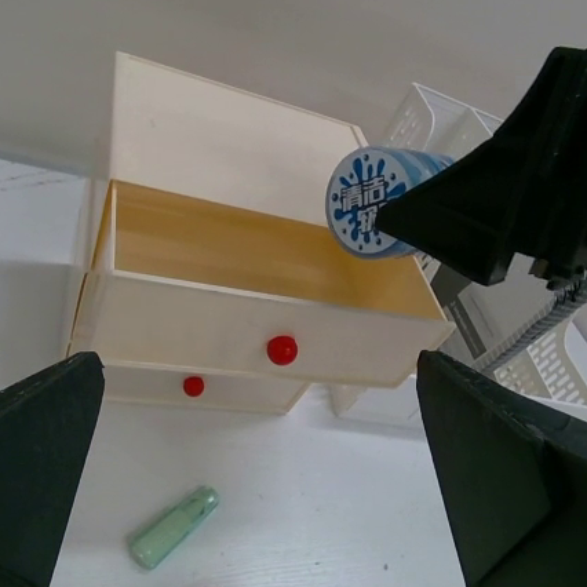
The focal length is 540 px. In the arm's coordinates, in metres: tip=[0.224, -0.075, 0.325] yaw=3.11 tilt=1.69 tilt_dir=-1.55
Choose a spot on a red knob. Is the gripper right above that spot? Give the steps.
Red knob: pixel (280, 347)
Where the gripper would land: below the image
Gap right in the image ≈ 0.059 m
Gap up in the image ≈ 0.123 m
Image right, in the arm's axes = (cos(yaw), sin(yaw)) = (cos(3.11), sin(3.11)) = (-1.000, 0.032)
Image up, in the arm's axes = (-sin(yaw), cos(yaw)) = (-0.032, -1.000)
Move = gap right × image right + gap up × image up = 0.059 × (-1.000, 0.032) + 0.123 × (-0.032, -1.000) = (-0.063, -0.121) m
New position = tip + move = (0.224, -0.075) + (-0.063, -0.121) = (0.161, -0.196) m
Length of the move = √((-0.063)² + (-0.121)²) = 0.136 m
Lined up (within 0.02 m)? 0.136 ≥ 0.02, so no
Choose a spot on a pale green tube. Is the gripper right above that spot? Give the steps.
Pale green tube: pixel (157, 538)
Where the gripper would land: below the image
Gap right in the image ≈ 0.040 m
Gap up in the image ≈ 0.079 m
Image right, in the arm's axes = (cos(yaw), sin(yaw)) = (cos(3.11), sin(3.11)) = (-1.000, 0.032)
Image up, in the arm's axes = (-sin(yaw), cos(yaw)) = (-0.032, -1.000)
Move = gap right × image right + gap up × image up = 0.040 × (-1.000, 0.032) + 0.079 × (-0.032, -1.000) = (-0.043, -0.078) m
New position = tip + move = (0.224, -0.075) + (-0.043, -0.078) = (0.181, -0.153) m
Length of the move = √((-0.043)² + (-0.078)²) = 0.089 m
Lined up (within 0.02 m)? 0.089 ≥ 0.02, so no
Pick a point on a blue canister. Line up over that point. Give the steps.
Blue canister: pixel (375, 175)
Where the gripper would land: below the image
Gap right in the image ≈ 0.072 m
Gap up in the image ≈ 0.168 m
Image right, in the arm's axes = (cos(yaw), sin(yaw)) = (cos(3.11), sin(3.11)) = (-1.000, 0.032)
Image up, in the arm's axes = (-sin(yaw), cos(yaw)) = (-0.032, -1.000)
Move = gap right × image right + gap up × image up = 0.072 × (-1.000, 0.032) + 0.168 × (-0.032, -1.000) = (-0.077, -0.166) m
New position = tip + move = (0.224, -0.075) + (-0.077, -0.166) = (0.147, -0.241) m
Length of the move = √((-0.077)² + (-0.166)²) = 0.183 m
Lined up before the move (within 0.02 m)? 0.183 ≥ 0.02, so no
